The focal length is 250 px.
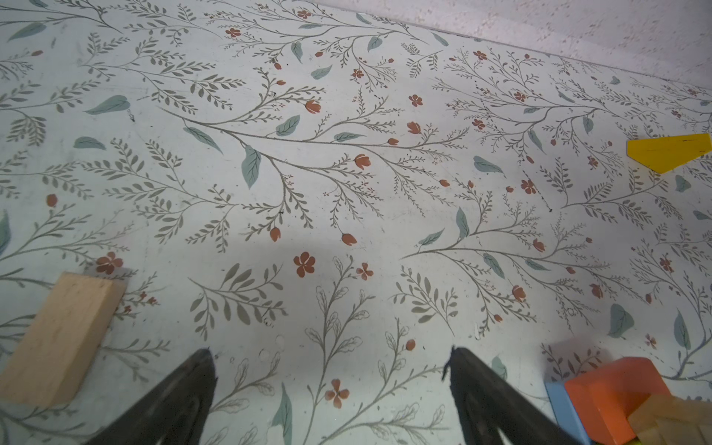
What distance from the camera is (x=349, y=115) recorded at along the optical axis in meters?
0.25

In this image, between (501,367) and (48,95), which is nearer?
(501,367)

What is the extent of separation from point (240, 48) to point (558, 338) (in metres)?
0.38

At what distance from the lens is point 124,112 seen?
21.3 cm

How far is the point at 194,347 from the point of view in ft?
0.50

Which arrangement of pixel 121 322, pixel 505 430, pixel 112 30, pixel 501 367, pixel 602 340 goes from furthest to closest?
pixel 112 30 > pixel 602 340 > pixel 501 367 > pixel 121 322 > pixel 505 430

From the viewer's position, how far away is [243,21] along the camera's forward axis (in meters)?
0.29

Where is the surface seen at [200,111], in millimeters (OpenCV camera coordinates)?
(-121, -92, 226)

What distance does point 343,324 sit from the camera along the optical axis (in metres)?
0.17

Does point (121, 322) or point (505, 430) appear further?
point (121, 322)

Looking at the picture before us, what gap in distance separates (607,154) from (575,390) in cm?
27.6

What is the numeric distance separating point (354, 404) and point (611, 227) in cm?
29.6

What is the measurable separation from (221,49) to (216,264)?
21.9cm

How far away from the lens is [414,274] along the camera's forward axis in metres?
0.19

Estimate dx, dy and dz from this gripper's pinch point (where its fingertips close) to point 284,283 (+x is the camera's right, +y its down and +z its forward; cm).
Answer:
(-3.5, -1.0, 8.2)

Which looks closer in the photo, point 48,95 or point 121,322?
point 121,322

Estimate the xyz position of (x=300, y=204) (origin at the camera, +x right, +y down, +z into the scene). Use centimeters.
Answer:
(-2.8, -1.2, 20.4)

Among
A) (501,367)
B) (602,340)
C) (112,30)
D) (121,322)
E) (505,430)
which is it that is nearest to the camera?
(505,430)

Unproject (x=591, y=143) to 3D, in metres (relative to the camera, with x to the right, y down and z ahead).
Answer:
(0.306, -0.085, 0.297)

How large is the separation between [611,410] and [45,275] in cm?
35.2

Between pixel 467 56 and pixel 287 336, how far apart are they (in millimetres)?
382

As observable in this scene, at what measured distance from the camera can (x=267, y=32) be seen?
28.5 centimetres

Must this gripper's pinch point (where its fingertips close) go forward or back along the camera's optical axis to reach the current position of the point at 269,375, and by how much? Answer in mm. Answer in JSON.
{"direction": "forward", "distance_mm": 59}

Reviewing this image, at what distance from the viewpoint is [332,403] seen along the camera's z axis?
152 mm

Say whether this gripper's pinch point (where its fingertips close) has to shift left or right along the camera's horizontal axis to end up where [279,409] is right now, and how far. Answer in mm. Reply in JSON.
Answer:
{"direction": "left", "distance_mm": 31}

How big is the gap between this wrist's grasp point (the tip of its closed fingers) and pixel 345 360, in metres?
0.08

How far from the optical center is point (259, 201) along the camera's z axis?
7.83 inches
